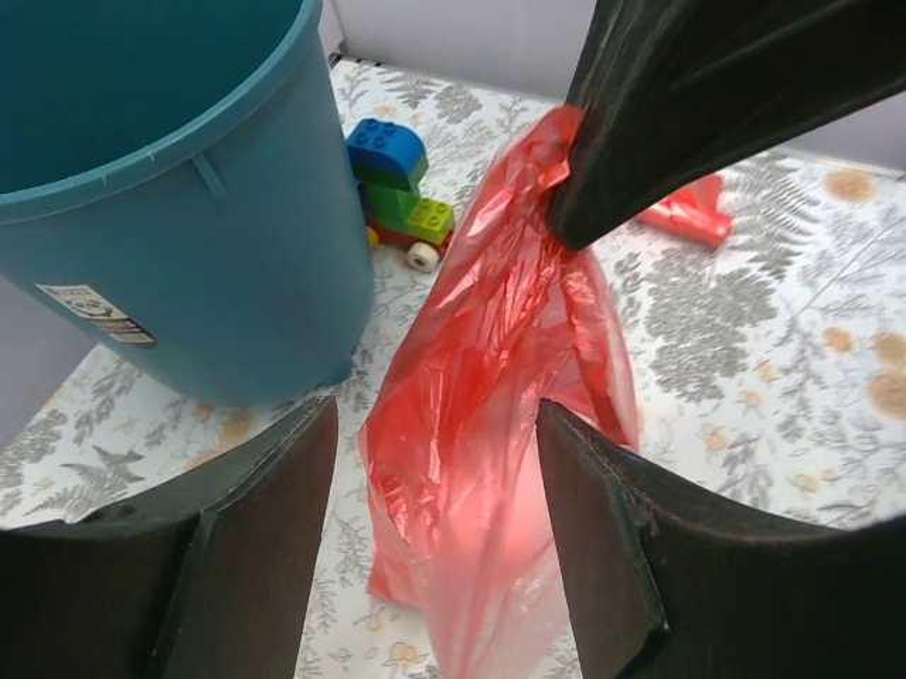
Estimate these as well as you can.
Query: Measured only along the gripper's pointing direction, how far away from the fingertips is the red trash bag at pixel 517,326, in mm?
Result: 7mm more.
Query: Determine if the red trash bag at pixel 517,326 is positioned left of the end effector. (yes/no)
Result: No.
